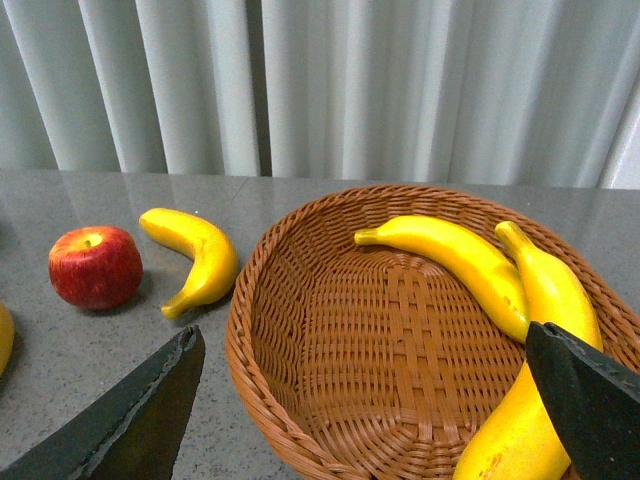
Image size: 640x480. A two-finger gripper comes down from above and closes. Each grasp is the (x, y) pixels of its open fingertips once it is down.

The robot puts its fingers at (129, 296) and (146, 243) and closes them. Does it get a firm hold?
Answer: No

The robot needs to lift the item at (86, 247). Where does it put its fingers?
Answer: [[37, 287], [151, 255]]

